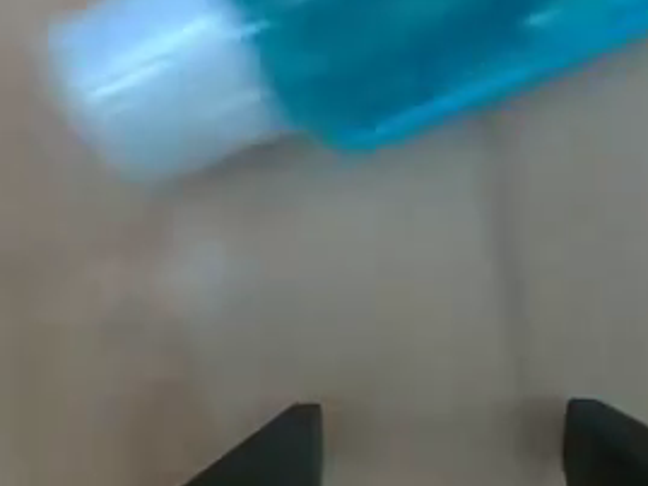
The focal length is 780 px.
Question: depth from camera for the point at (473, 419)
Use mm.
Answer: I'd estimate 110mm.

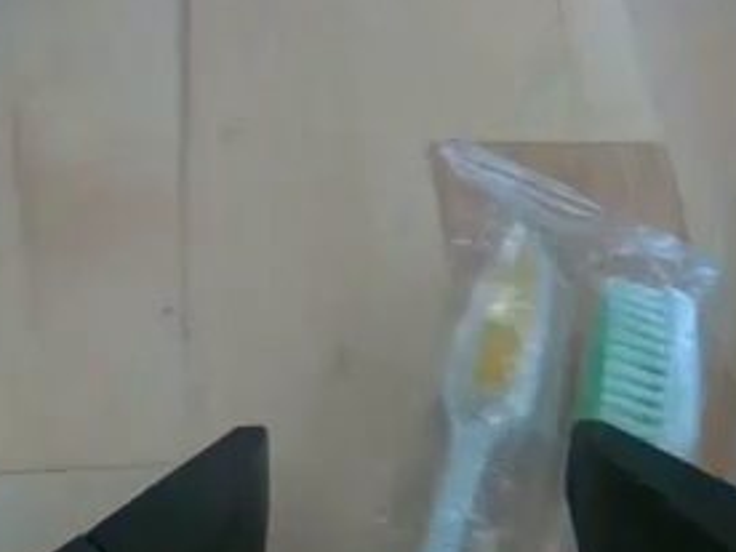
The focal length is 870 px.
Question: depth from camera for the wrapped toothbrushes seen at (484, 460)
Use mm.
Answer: I'd estimate 132mm.

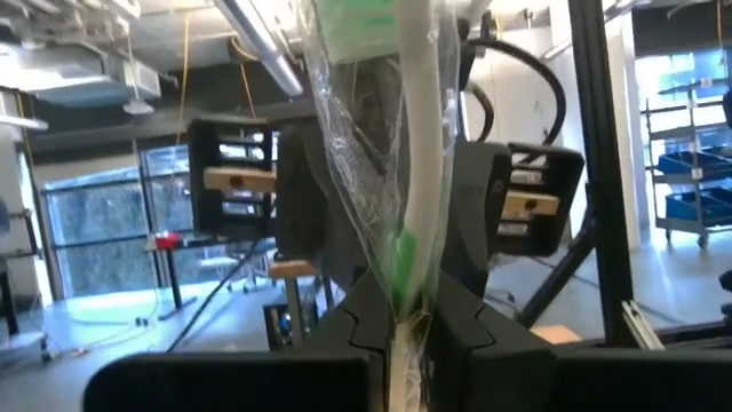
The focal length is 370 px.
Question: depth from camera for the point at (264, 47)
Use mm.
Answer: I'd estimate 3017mm.

